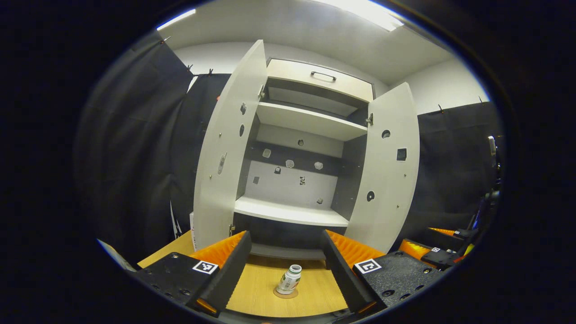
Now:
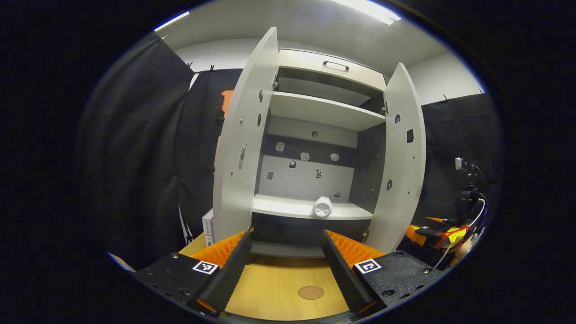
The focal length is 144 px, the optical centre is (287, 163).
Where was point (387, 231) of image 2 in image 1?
[360, 240]
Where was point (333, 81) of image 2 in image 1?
[320, 92]
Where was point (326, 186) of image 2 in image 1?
[308, 193]
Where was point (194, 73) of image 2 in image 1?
[193, 75]
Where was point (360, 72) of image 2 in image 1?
[348, 83]
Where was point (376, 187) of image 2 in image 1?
[354, 196]
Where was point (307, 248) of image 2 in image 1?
[284, 250]
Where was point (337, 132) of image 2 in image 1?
[323, 142]
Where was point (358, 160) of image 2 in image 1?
[341, 169]
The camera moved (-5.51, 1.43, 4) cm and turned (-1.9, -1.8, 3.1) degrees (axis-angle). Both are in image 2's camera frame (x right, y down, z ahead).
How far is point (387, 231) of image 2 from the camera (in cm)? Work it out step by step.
In image 1: (360, 240)
Lens distortion: too large to triangulate
Estimated depth ~ 34.1 cm
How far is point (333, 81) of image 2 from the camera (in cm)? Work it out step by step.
In image 1: (320, 92)
Lens distortion: too large to triangulate
Estimated depth ~ 50.3 cm
